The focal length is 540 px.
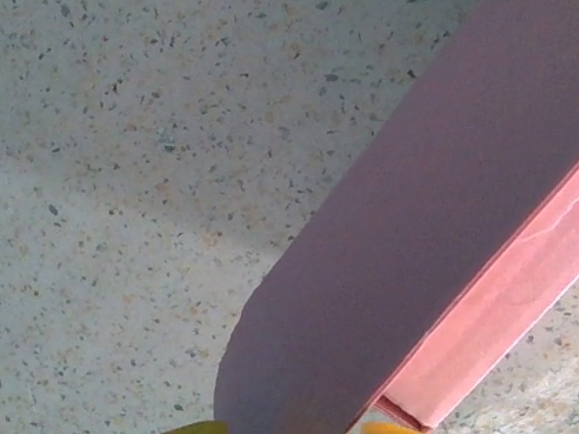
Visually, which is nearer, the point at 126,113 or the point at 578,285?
the point at 578,285

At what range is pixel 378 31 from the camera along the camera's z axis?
20.1 cm

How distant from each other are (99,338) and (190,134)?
0.10 meters

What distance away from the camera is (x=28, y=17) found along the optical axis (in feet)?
0.77

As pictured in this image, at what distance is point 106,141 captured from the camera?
0.23 metres

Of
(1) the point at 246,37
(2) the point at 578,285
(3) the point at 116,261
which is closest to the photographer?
(2) the point at 578,285

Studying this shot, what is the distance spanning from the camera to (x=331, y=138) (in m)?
0.21

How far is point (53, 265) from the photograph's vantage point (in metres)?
0.24

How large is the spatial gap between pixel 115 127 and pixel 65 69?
0.03 m

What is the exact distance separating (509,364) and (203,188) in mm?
139

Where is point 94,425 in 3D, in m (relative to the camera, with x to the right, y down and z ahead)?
(-0.093, 0.099, 0.248)

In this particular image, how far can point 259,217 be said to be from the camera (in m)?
0.22

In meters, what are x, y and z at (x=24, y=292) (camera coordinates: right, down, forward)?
(-0.126, 0.036, 0.250)

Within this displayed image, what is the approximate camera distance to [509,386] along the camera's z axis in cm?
20.1

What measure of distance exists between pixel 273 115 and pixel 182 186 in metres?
0.05

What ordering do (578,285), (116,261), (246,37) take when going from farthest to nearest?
(116,261) → (246,37) → (578,285)

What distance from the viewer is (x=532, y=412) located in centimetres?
20.0

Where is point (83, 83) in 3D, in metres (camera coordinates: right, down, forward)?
(-0.088, -0.057, 0.231)

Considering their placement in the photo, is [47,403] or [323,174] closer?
[323,174]

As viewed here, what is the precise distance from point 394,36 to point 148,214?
122 millimetres

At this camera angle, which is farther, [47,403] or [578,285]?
[47,403]

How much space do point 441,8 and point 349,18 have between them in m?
0.03

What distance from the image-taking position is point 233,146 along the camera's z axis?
0.716ft
